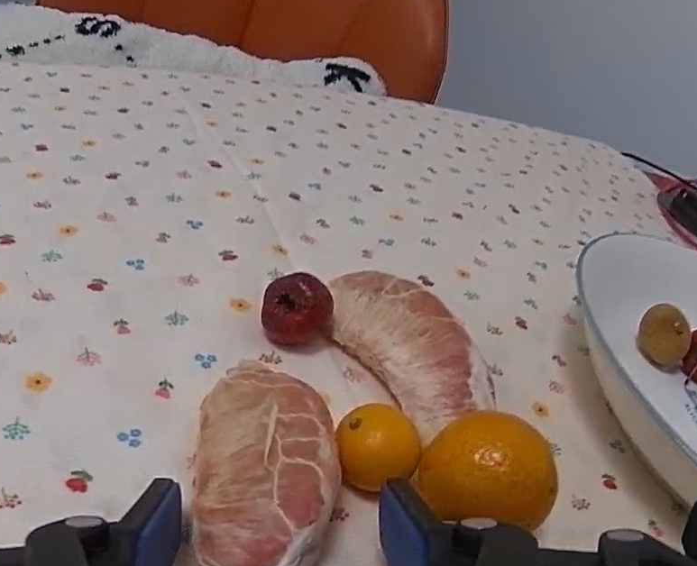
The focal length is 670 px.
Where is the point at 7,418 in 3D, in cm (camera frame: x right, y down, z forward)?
(-9.6, 3.7, 16.9)

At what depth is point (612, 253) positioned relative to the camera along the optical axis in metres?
0.296

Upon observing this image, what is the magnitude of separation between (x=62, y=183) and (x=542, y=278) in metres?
0.235

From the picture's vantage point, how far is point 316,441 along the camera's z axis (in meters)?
0.167

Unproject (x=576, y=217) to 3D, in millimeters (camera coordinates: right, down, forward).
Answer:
(151, -44, 425)

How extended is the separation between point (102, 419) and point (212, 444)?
37 millimetres

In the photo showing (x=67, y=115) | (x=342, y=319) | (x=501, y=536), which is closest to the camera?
(x=501, y=536)

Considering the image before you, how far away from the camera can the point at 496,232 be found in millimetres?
361

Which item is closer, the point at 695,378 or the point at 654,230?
the point at 695,378

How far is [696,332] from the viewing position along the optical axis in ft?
0.931

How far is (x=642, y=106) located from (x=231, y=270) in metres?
1.128

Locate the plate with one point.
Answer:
(634, 382)

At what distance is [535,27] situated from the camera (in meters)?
1.425

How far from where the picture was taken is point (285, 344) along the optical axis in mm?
232

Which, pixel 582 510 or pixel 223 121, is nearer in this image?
pixel 582 510

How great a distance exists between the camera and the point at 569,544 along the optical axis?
191mm

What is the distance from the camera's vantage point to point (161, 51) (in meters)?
0.662
